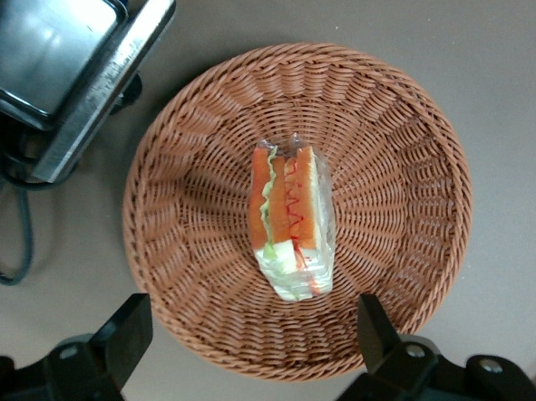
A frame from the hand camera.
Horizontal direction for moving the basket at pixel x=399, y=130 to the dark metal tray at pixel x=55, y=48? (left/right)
Left
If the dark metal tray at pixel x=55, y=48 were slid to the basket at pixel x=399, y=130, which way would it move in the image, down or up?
Down
